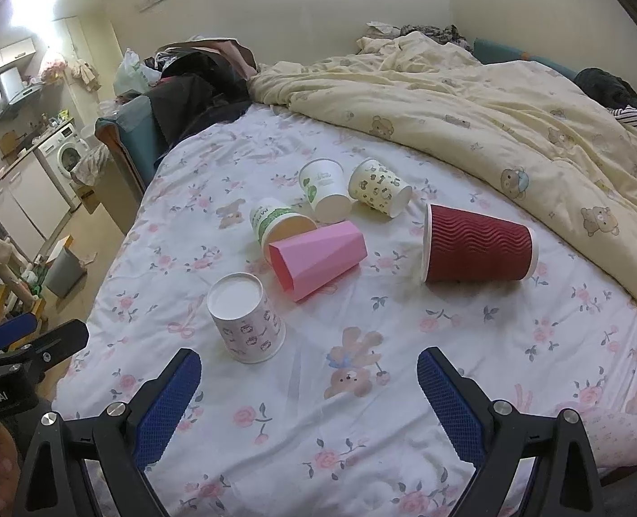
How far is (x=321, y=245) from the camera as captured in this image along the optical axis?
0.937 feet

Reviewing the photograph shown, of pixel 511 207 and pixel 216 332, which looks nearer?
pixel 216 332

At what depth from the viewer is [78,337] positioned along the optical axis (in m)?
0.113

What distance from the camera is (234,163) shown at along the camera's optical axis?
55.3 centimetres

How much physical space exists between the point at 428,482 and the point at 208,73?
1359mm

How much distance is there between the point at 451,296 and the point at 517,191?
0.717ft

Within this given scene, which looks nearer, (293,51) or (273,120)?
(273,120)

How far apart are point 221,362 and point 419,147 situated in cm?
47.7

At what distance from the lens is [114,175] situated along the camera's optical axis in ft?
2.328

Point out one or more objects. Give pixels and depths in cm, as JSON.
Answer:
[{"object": "white cup", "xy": [247, 323], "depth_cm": 22.7}, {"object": "pink cup", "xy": [318, 260], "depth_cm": 28.0}, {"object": "red cup", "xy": [477, 244], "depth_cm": 24.0}, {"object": "bed", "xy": [410, 424], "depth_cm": 19.1}]

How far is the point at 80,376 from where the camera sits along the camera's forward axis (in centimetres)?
22.1

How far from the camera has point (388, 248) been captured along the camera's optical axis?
1.132 ft

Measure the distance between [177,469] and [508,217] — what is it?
500 millimetres

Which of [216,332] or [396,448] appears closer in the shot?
[396,448]

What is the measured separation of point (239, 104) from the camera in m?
0.922

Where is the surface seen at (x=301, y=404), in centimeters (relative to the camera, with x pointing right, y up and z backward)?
(-1.4, -12.9, -22.0)

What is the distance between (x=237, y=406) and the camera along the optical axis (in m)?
0.226

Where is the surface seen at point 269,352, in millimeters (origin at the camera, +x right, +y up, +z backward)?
(-49, -94, -262)
